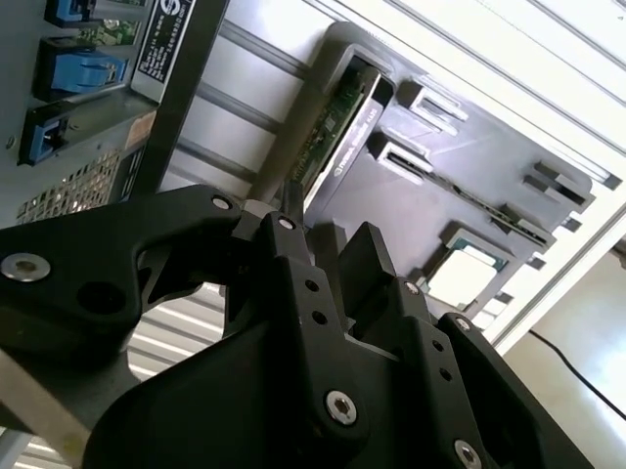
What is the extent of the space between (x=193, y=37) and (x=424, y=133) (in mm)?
153

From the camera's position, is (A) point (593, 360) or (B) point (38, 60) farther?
(A) point (593, 360)

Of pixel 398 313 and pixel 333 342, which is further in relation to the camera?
pixel 398 313

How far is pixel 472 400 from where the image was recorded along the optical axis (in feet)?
0.311

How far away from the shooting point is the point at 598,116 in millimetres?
261

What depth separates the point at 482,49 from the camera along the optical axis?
0.239 m

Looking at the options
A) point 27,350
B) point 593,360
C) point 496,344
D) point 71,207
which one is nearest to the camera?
point 27,350

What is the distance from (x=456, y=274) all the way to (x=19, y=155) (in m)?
0.269

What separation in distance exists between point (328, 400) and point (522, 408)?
5.2 centimetres

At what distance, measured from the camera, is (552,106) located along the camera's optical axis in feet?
0.843

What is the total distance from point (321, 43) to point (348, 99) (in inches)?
2.68

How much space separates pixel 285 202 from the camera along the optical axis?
0.441ft

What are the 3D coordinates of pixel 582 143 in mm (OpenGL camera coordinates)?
(190, 64, -269)

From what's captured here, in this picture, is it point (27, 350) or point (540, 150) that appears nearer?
point (27, 350)

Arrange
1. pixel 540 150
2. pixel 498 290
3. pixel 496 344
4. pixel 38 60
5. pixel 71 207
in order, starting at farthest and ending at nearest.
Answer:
pixel 496 344 > pixel 498 290 > pixel 540 150 > pixel 71 207 > pixel 38 60

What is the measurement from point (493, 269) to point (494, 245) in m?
0.018

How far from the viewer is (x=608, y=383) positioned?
161.3cm

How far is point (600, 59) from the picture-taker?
0.244 metres

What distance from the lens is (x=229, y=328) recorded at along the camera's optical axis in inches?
3.95

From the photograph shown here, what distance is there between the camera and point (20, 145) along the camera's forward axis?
4.27 inches

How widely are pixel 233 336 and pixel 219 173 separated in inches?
8.24

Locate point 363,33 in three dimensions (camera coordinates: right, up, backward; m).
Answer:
(0.031, 0.120, -0.230)

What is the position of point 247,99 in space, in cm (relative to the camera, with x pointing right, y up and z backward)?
(-4.1, 8.6, -24.7)
